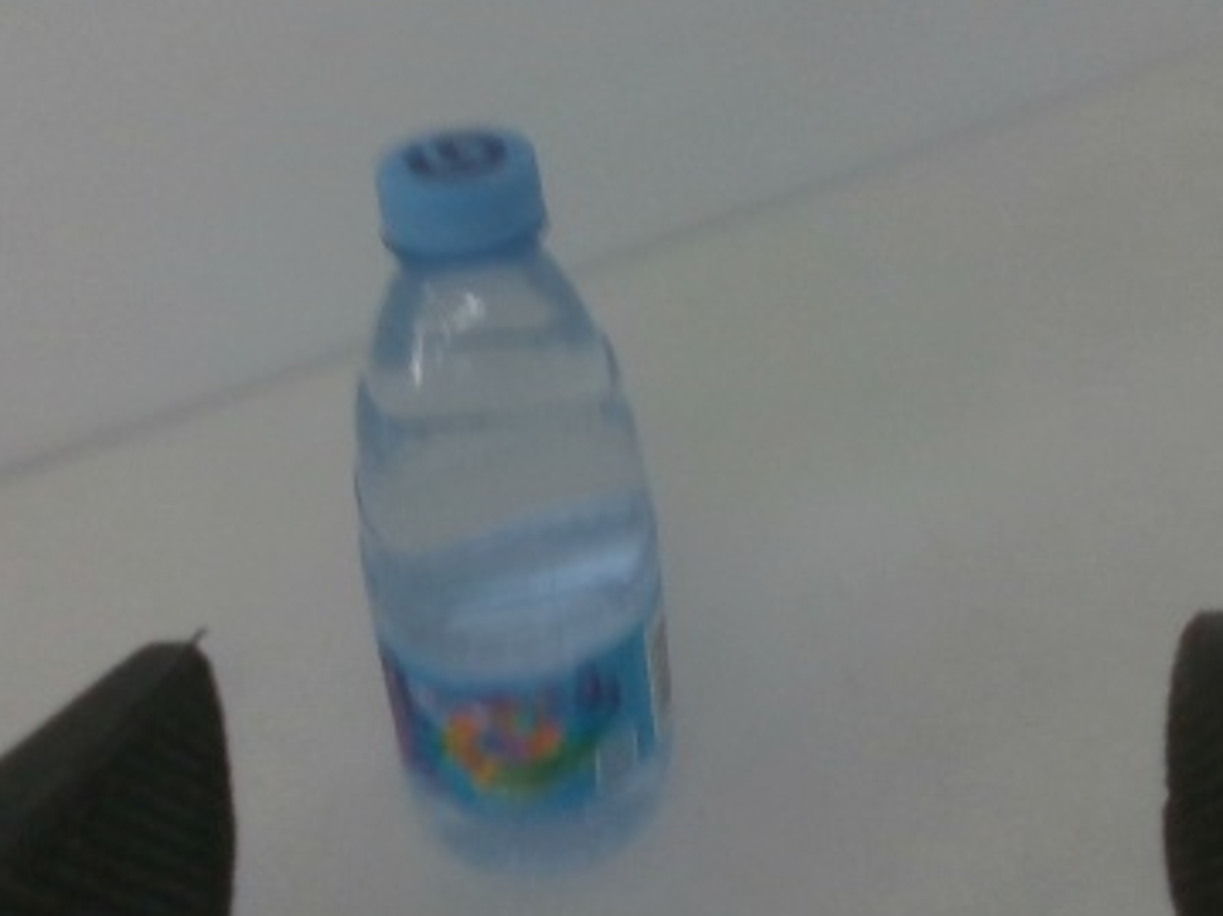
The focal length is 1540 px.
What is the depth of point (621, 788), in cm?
36.3
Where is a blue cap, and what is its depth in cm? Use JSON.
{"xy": [458, 175], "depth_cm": 29.0}
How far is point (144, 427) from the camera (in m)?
0.539
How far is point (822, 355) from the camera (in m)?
0.538
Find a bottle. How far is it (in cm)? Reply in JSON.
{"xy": [502, 495], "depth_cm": 31.0}
